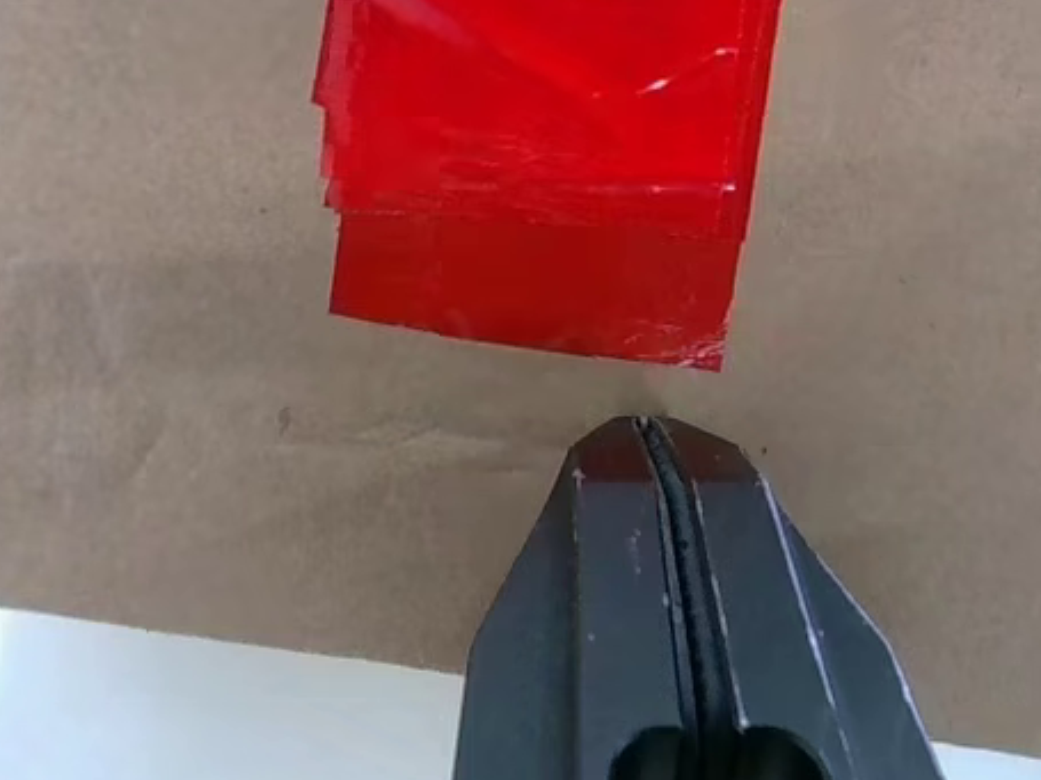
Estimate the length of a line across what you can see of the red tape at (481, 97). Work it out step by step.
Physical size ≈ 4.9 cm
Endpoints: (318, 75), (758, 135)
Apparent size = √((758 - 318)² + (135 - 75)²) = 444 px
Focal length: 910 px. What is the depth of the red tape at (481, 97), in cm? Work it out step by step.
Depth = focal length · physical size / apparent size = 910 · 4.9 / 444 = 10.0 cm
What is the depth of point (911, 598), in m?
0.105
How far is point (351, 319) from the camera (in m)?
0.101
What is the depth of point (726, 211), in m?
0.101
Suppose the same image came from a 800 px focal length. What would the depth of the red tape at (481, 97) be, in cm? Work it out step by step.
Depth = focal length · physical size / apparent size = 800 · 4.9 / 444 = 8.8 cm
